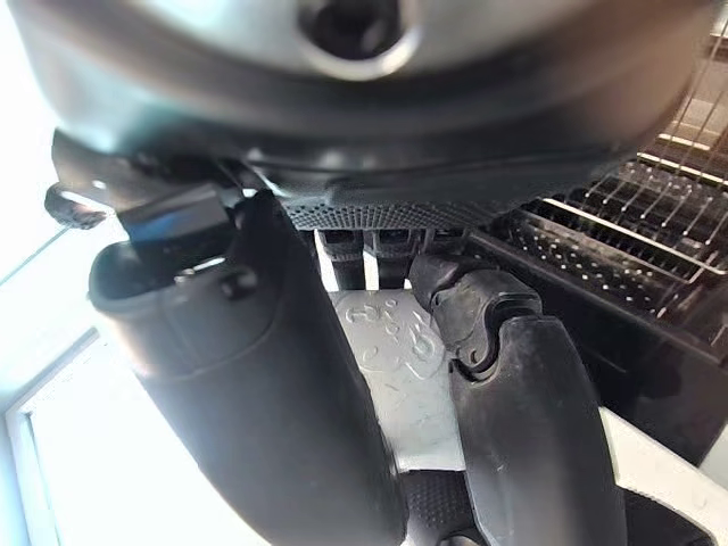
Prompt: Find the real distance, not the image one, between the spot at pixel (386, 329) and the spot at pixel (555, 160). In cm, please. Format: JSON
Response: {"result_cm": 6.2}

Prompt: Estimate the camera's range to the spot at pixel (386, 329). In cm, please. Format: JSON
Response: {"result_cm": 10.3}

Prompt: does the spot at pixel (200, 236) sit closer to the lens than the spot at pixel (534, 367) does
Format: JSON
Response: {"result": true}

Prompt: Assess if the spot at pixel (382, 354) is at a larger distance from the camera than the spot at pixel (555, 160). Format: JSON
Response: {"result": true}

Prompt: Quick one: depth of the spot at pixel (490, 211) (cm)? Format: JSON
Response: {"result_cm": 7.2}

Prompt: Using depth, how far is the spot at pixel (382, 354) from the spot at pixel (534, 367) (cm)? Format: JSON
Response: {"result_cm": 3.9}

